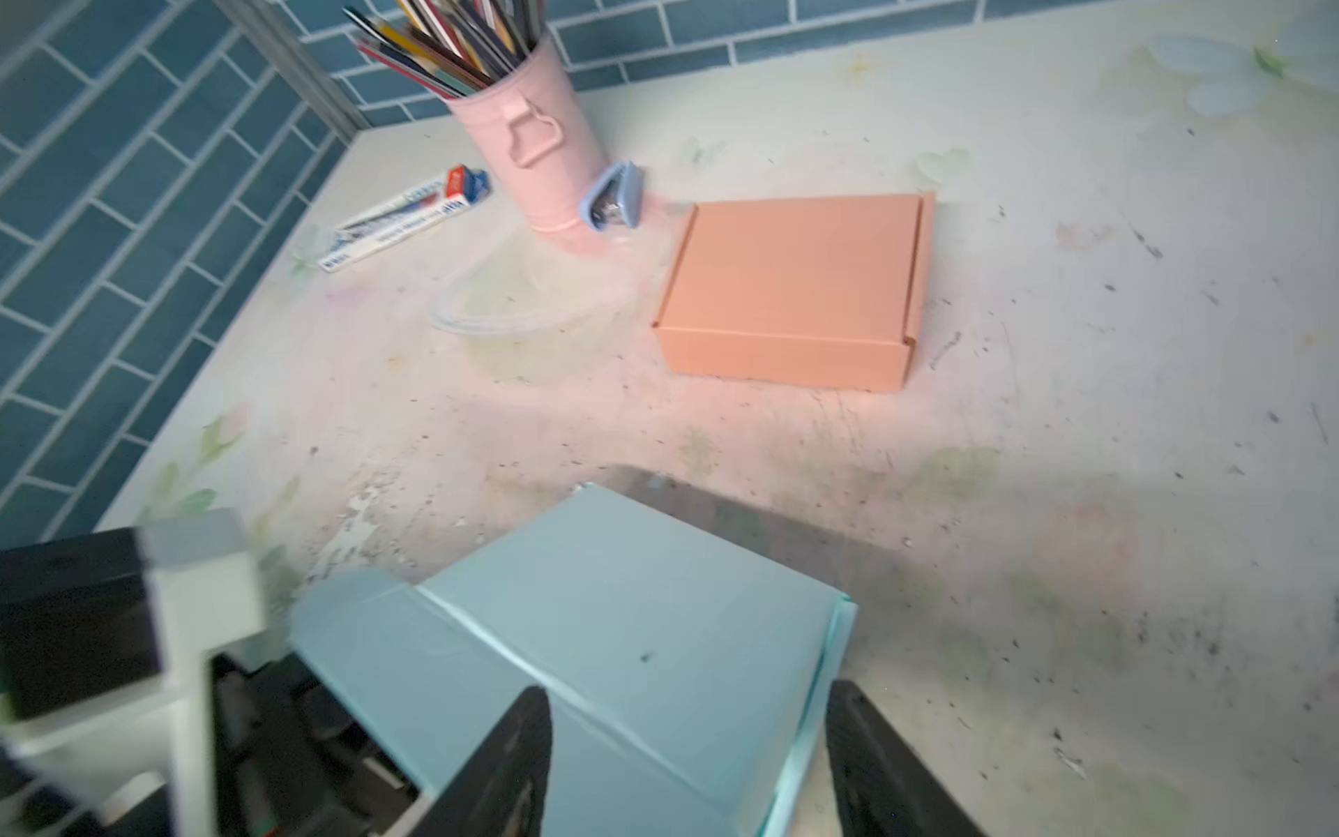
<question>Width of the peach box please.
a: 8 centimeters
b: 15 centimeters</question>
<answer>b</answer>
